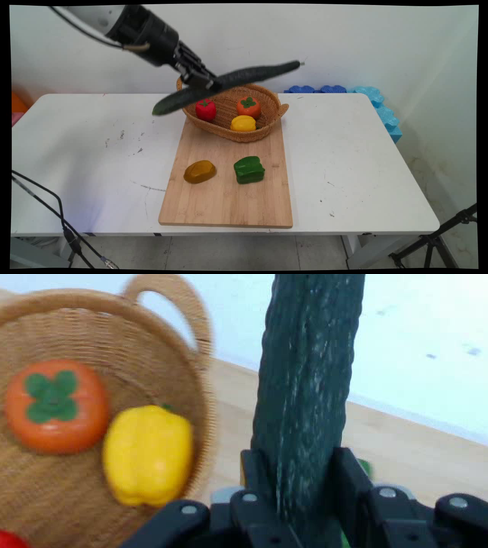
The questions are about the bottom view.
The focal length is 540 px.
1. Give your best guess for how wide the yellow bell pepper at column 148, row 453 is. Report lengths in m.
I'd estimate 0.075 m.
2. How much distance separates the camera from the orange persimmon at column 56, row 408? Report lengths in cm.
46.7 cm or so.
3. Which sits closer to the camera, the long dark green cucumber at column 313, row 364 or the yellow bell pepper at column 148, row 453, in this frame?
The long dark green cucumber is closest.
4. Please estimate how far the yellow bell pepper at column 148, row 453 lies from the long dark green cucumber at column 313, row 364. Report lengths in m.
They're about 0.284 m apart.
